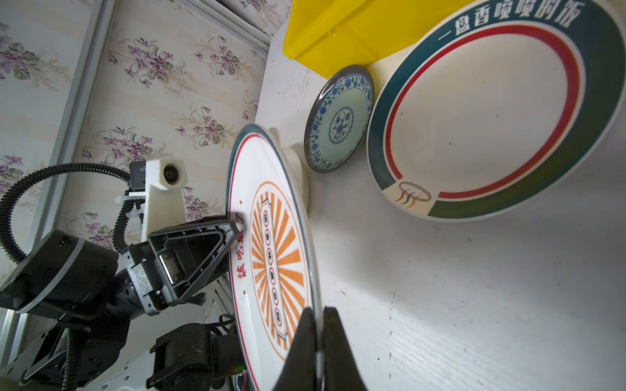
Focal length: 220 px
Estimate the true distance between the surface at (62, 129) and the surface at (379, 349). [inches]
Approximately 28.7 inches
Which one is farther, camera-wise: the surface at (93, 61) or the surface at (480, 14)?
The surface at (93, 61)
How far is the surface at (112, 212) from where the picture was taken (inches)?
Approximately 21.7 inches
